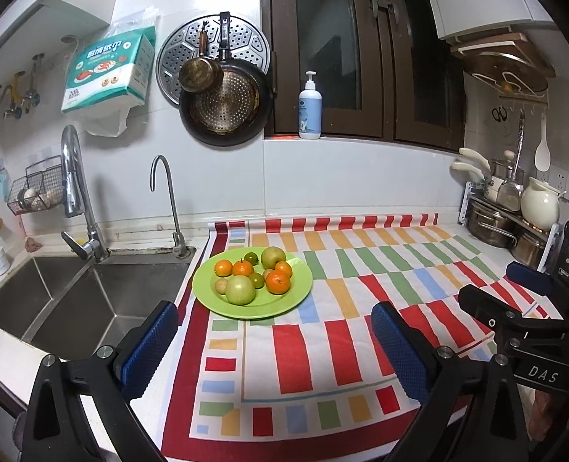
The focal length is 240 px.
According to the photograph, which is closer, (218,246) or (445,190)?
(218,246)

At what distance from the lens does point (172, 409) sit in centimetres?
19.3

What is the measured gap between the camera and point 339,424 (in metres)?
0.187

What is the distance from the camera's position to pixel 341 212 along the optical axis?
65.8 cm

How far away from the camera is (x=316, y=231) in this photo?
65.0cm

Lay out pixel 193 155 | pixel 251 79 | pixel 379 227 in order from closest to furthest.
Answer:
pixel 251 79
pixel 193 155
pixel 379 227

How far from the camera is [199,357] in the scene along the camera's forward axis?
272 mm

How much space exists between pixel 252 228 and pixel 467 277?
22.34 inches

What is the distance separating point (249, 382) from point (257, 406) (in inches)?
1.41

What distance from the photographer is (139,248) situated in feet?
1.865

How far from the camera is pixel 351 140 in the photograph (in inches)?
24.29

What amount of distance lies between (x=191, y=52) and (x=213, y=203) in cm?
41.8

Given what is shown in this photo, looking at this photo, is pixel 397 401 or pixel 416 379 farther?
pixel 397 401

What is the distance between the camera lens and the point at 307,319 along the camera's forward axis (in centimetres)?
34.7

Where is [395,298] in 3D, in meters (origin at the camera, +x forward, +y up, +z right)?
(0.382, -0.121, 0.204)

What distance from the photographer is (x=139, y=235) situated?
23.58 inches

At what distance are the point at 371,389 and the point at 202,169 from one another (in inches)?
23.19

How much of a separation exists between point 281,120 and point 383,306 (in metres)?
0.611

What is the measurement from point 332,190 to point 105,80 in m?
0.656

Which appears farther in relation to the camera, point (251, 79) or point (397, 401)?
point (251, 79)

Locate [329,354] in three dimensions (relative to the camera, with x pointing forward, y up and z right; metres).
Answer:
(0.283, -0.167, 0.062)

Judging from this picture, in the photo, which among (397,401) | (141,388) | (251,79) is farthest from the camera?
(251,79)

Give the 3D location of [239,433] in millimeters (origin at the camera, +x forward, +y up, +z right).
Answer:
(177, -216, -45)
